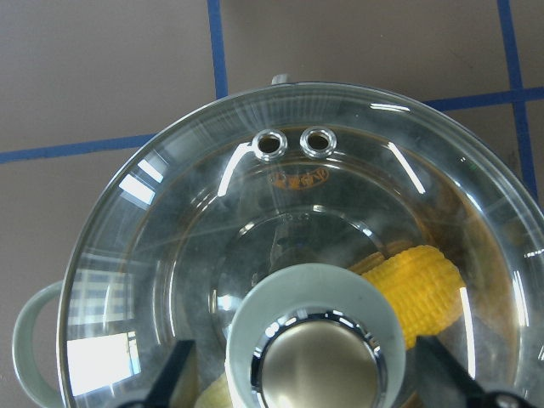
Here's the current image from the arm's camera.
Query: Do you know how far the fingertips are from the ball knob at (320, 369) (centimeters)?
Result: Approx. 3.7 centimeters
